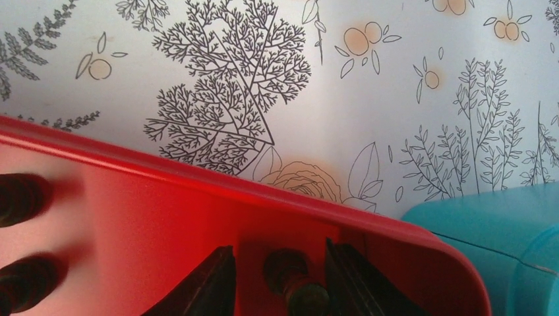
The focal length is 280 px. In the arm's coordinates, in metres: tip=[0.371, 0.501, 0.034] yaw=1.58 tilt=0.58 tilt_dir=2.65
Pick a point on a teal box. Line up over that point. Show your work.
Teal box: at (498, 225)
Spot straight below the gripper: (286, 261)
Offset right in the image ≈ 0.066 m
Offset up in the image ≈ 0.012 m
Image right, in the arm's axes = (cos(yaw), sin(yaw)) = (cos(1.58), sin(1.58)) = (-0.009, 1.000)
Image up, in the arm's axes = (-sin(yaw), cos(yaw)) = (-1.000, -0.009)
Move = offset right × image right + offset up × image up = 0.066 × (-0.009, 1.000) + 0.012 × (-1.000, -0.009) = (-0.013, 0.066) m
Goal = tip + move = (0.371, 0.501) + (-0.013, 0.066) = (0.358, 0.567) m
Distance to move = √((-0.013)² + 0.066²) = 0.067 m
Lined up to begin with (within 0.02 m)? 0.067 ≥ 0.02, so no
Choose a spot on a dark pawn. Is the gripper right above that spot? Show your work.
Dark pawn: at (24, 197)
Spot straight below the gripper: (286, 261)
Offset right in the image ≈ -0.081 m
Offset up in the image ≈ 0.024 m
Image right, in the arm's axes = (cos(yaw), sin(yaw)) = (cos(1.58), sin(1.58)) = (-0.009, 1.000)
Image up, in the arm's axes = (-sin(yaw), cos(yaw)) = (-1.000, -0.009)
Move = offset right × image right + offset up × image up = -0.081 × (-0.009, 1.000) + 0.024 × (-1.000, -0.009) = (-0.023, -0.081) m
Goal = tip + move = (0.371, 0.501) + (-0.023, -0.081) = (0.348, 0.420) m
Distance to move = √((-0.023)² + (-0.081)²) = 0.084 m
Lined up (within 0.02 m)? 0.084 ≥ 0.02, so no
